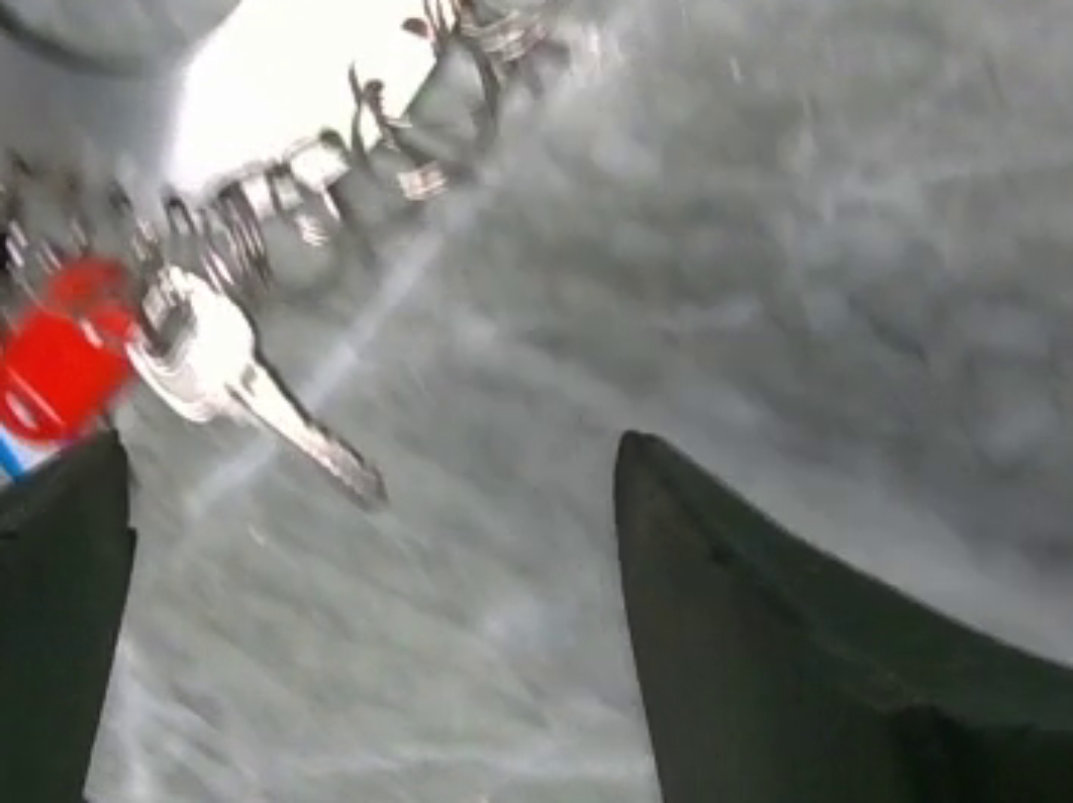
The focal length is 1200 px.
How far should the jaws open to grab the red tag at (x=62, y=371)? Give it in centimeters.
Approx. 2.2 centimeters.
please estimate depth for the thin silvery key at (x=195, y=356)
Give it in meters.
Approx. 0.213 meters.
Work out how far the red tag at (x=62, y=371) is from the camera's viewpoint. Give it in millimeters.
Approx. 223 millimeters.
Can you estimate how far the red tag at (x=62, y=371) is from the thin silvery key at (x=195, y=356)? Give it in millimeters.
Approx. 29 millimeters.
